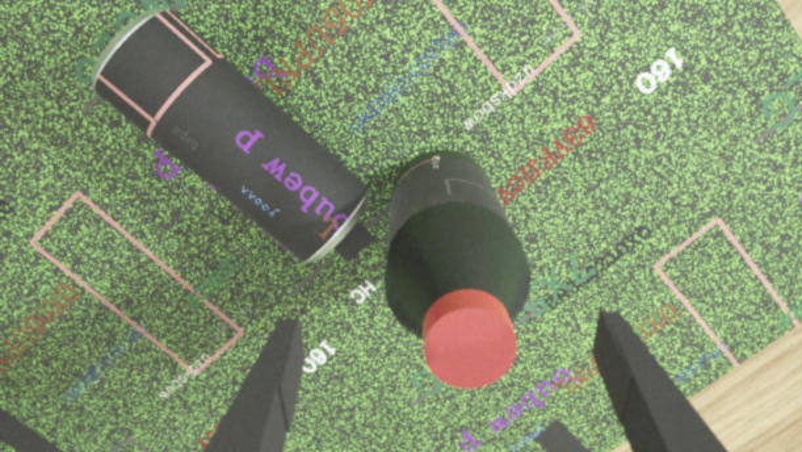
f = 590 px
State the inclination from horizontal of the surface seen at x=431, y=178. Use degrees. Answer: 90 deg.
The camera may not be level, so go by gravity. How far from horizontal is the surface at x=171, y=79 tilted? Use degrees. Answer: 22 deg.
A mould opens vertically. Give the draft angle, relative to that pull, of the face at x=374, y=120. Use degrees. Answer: 90 deg.
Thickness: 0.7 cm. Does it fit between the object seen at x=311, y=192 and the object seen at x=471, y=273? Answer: Yes.
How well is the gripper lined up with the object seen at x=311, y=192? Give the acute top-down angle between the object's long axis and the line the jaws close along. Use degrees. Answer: 45 deg.
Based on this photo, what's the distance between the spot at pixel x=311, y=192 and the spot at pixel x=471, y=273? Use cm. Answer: 11.0 cm.
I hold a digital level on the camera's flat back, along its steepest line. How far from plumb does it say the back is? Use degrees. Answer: 70 deg.
